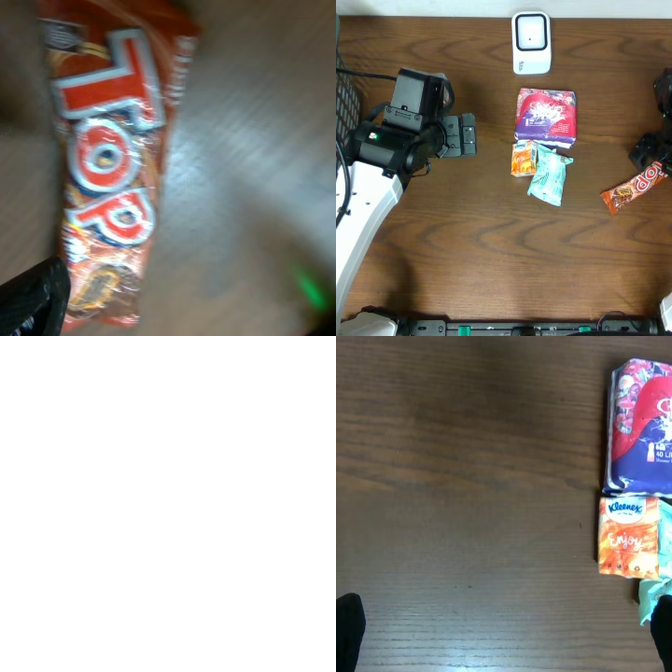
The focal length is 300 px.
<question>Along the viewing direction, how far away is the bar located at column 104, row 187? Tell me briefly.</question>
<answer>Close to 12.1 centimetres.</answer>
<question>Could you figure out which of pixel column 136, row 189 and pixel column 123, row 278 is farther away? Answer in a sentence.</question>
<answer>Pixel column 123, row 278 is the farther one.</answer>
<question>Of pixel column 149, row 269 and pixel column 22, row 240, which one is farther from the camera? Tell me briefly.</question>
<answer>Probably pixel column 149, row 269.</answer>
